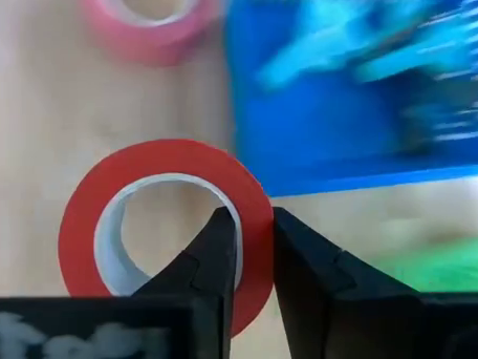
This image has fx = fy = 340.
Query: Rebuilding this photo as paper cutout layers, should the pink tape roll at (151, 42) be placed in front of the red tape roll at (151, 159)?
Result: No.
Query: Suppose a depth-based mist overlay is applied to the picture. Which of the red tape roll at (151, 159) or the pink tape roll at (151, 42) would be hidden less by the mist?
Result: The red tape roll.
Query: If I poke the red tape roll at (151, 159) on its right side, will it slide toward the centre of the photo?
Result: No.
